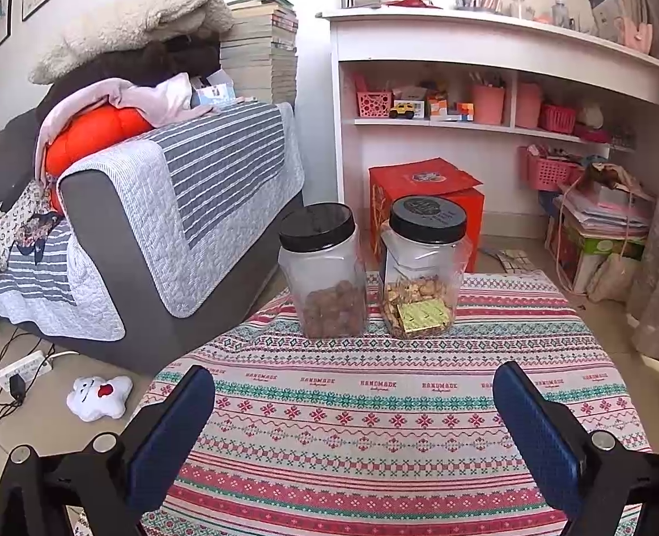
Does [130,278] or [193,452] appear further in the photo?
[130,278]

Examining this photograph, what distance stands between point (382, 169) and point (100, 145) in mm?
820

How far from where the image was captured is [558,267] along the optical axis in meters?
0.983

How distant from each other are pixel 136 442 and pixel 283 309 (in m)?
0.469

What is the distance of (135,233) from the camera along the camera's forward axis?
1.548 ft

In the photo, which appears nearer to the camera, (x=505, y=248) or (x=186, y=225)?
(x=186, y=225)

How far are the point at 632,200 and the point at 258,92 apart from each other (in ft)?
3.665

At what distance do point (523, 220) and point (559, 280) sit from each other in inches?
12.87

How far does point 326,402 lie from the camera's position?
37.1 cm

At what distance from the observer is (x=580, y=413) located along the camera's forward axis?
29.8 centimetres

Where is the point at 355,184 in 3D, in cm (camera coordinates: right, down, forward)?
(7.7, -25.1, 103.2)

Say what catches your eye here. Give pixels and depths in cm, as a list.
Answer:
- striped patterned cloth (361, 442): 32.4 cm
- sofa (146, 215): 48.7 cm

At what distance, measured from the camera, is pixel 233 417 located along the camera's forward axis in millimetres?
359

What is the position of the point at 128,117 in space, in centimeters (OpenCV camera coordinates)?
(-41.0, -30.2, 57.2)

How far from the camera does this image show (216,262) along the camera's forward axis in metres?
0.700

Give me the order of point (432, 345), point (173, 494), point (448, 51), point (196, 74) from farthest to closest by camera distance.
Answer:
point (196, 74)
point (448, 51)
point (432, 345)
point (173, 494)

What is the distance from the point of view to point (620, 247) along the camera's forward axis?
28.97 inches

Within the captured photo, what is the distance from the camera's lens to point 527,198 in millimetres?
1158
